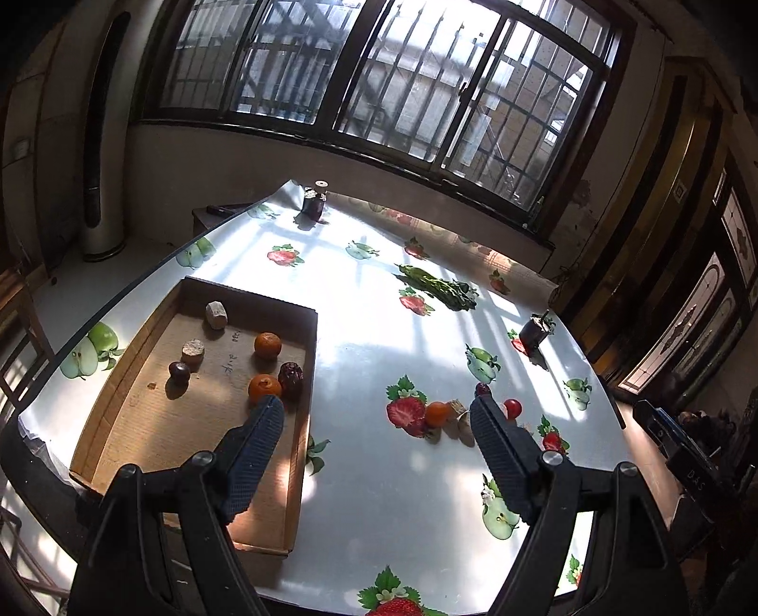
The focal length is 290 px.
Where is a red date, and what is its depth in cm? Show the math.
Pixel: (290, 377)
Edges: (290, 361), (290, 401)
Size in the image = 401 - 361 = 40 px
True size: about 4.4 cm
Depth = focal length * true size / size in the image = 290 * 4.4 / 40 = 31.9 cm
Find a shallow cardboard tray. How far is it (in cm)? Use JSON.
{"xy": [142, 378], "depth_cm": 24.1}
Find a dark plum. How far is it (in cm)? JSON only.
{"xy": [179, 372], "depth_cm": 25.1}
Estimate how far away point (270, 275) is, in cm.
47.3
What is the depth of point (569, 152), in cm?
112.2
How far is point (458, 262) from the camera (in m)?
0.796
